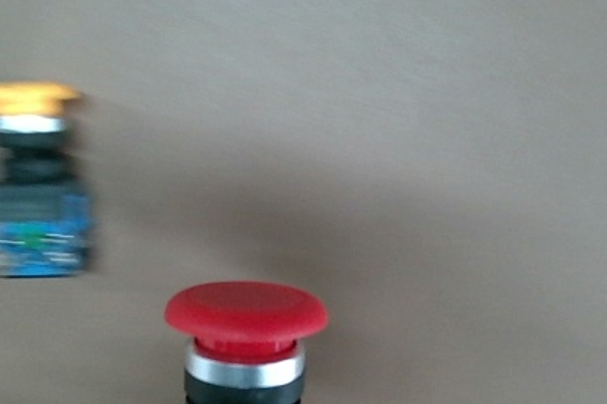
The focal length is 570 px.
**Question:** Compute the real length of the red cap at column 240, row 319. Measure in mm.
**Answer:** 40

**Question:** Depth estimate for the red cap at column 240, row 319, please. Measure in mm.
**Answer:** 136

